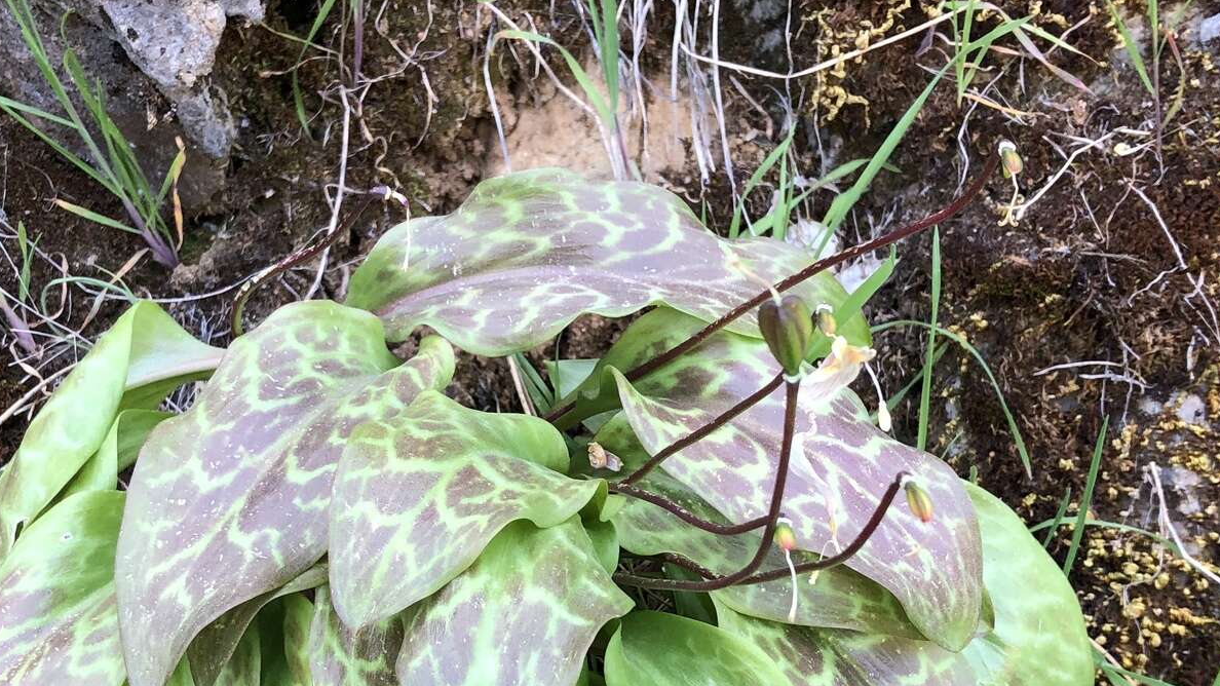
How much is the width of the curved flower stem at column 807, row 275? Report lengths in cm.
0.3
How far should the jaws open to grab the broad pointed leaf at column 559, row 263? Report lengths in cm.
4.5
